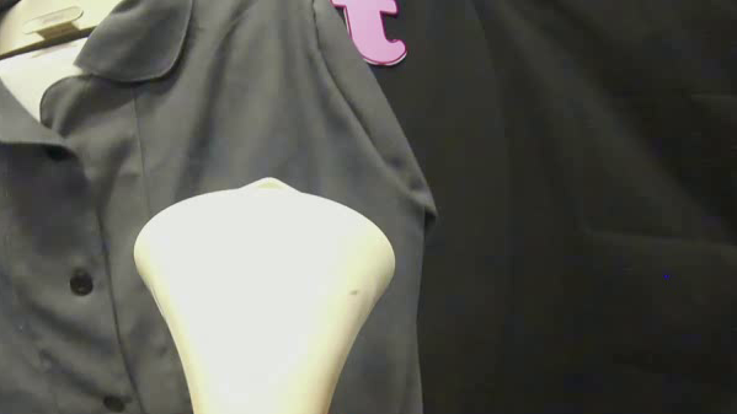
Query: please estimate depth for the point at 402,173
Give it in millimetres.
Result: It's roughly 255 mm from the lens.
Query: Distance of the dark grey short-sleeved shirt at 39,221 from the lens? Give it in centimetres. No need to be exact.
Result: Roughly 19 cm from the viewpoint.
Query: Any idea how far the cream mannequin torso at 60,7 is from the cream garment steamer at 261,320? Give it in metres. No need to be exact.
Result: Somewhere around 0.31 m.
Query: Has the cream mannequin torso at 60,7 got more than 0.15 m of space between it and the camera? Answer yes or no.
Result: Yes
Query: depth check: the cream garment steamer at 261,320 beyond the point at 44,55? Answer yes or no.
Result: No
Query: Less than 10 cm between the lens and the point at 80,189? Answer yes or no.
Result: No
